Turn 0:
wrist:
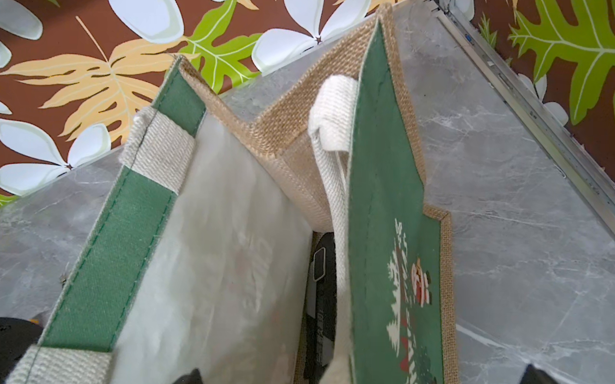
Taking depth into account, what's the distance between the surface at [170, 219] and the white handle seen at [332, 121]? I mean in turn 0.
11.8 cm
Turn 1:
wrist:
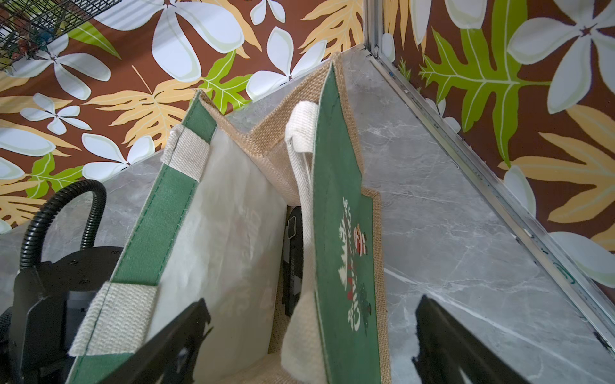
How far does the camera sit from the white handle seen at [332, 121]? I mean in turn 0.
14.7 cm
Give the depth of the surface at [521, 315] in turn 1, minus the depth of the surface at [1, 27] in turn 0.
-23.3 cm
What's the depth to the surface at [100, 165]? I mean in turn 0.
61.1 cm
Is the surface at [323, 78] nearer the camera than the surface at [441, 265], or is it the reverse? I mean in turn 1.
the surface at [323, 78]
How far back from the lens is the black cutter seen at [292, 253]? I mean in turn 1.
33.6 cm
